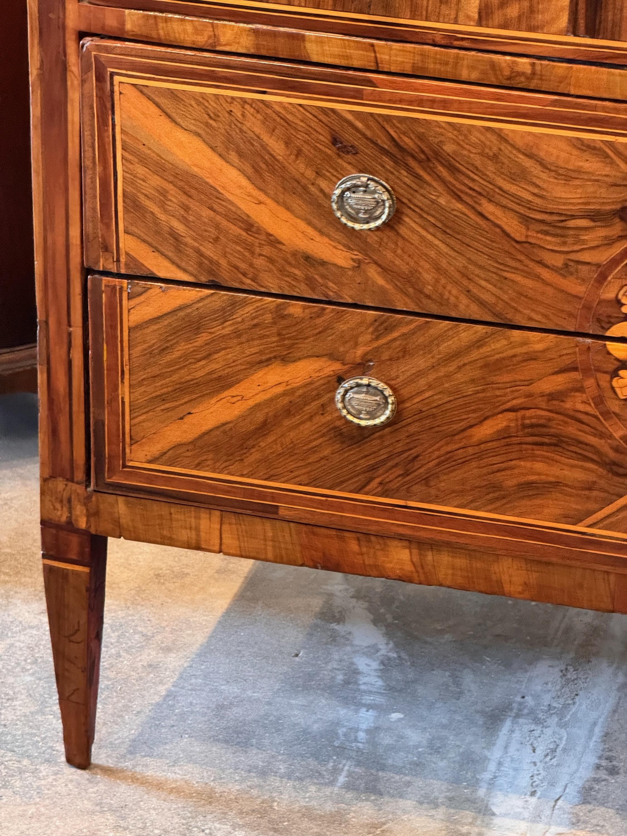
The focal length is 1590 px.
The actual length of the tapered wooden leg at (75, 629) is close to 205 mm.
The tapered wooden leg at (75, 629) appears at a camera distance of 1362 mm.
